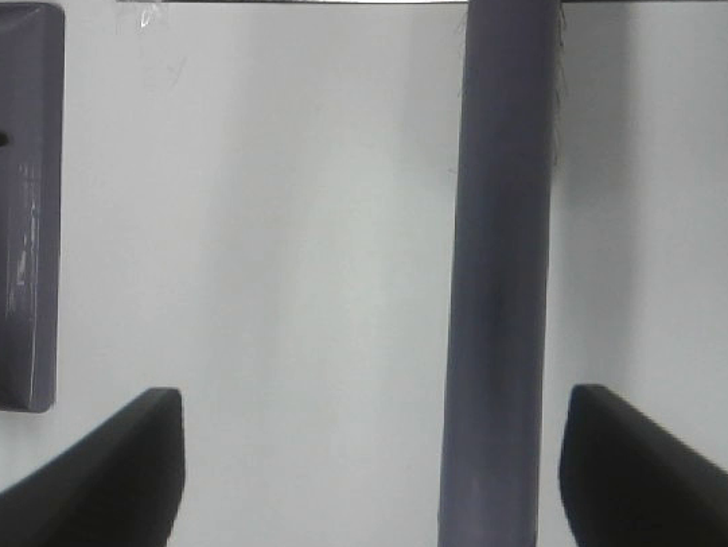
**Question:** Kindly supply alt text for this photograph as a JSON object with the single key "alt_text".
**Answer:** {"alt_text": "A long dark grey bar on a pale grey surface, with part of another dark object at the left and black gripper fingers in the lower corners."}

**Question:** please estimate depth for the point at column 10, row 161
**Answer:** The camera is 37.7 centimeters from the point at column 10, row 161.

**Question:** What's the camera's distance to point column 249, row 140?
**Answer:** Its depth is about 34.1 centimeters.

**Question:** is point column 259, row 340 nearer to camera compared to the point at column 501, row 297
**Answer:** No

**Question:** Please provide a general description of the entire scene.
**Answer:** The photograph shows a plain, pale grey surface crossed by a long, dark grey bar that runs from the top edge to the bottom edge, with a few fine bristles or hairs visible near its upper end. Part of another dark grey object with a glossy area lies along the left edge. Two blurred black shapes, which appear to be the fingers of the gripper, intrude from the lower corners.

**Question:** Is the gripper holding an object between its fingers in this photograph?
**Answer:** No, it is not.

